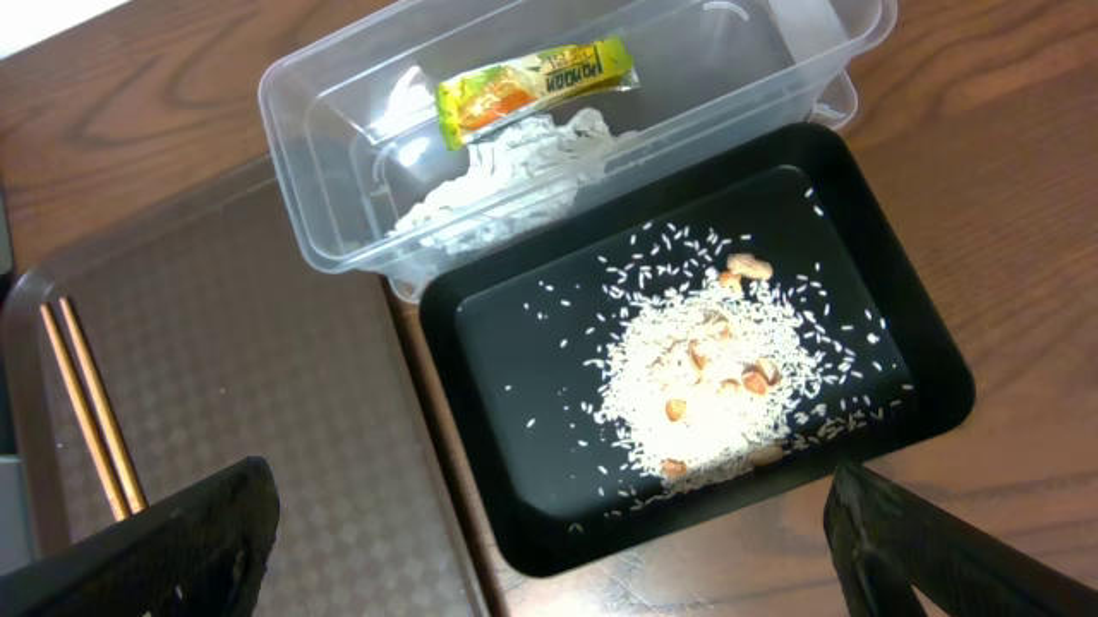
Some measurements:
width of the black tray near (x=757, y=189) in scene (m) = 0.275
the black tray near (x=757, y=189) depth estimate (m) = 0.359
